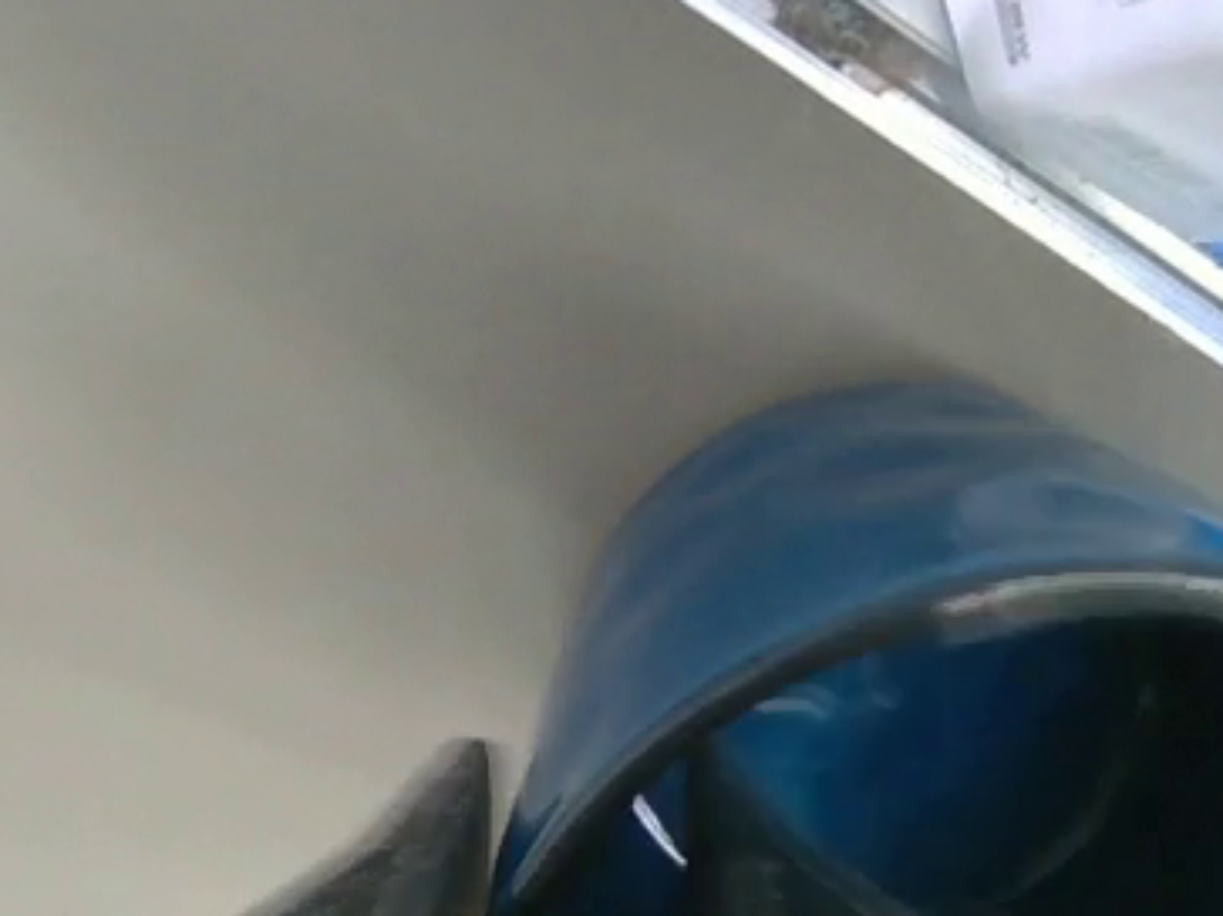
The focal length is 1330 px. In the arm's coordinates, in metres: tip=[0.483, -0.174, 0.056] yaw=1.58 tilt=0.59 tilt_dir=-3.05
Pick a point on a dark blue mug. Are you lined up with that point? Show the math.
Dark blue mug: at (1194, 793)
Going straight down, the gripper lands at: (603, 667)
Gap right in the picture ≈ 0.073 m
Gap up in the picture ≈ -0.007 m
Picture right, in the arm's axes = (cos(yaw), sin(yaw)) = (cos(1.58), sin(1.58)) = (-0.009, 1.000)
Picture up, in the arm's axes = (-sin(yaw), cos(yaw)) = (-1.000, -0.009)
Move = gap right × picture right + gap up × picture up = 0.073 × (-0.009, 1.000) + (-0.007) × (-1.000, -0.009) = (0.006, 0.073) m
New position = tip + move = (0.483, -0.174) + (0.006, 0.073) = (0.489, -0.101) m
Length of the move = √(0.006² + 0.073²) = 0.073 m
Lined up (within 0.02 m)? 0.073 ≥ 0.02, so no
